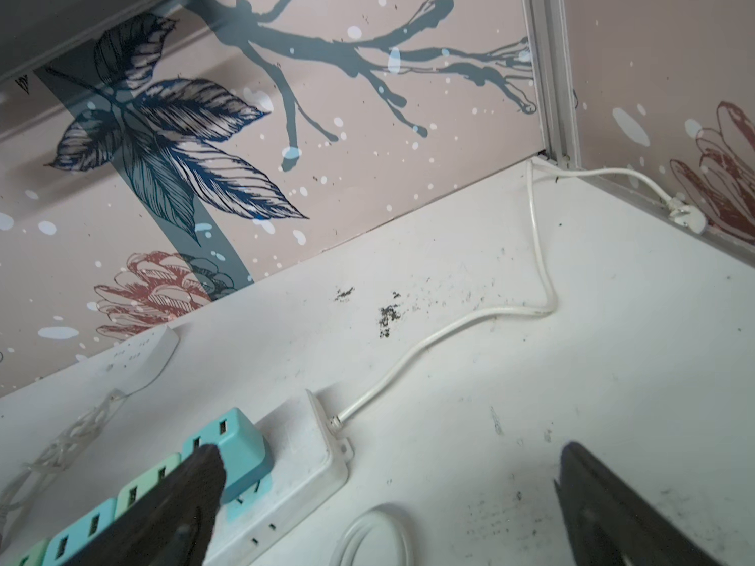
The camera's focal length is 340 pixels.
- Pushing it toward the image centre, which direction does the teal plug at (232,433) go: right or left?
- Right
- Seen from the camera, to align the gripper with the teal plug, should I move the teal plug right or left?
- Right
- Which sideways direction, right or left, would bring the gripper nearer to the power strip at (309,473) as the camera sees it?
- Left
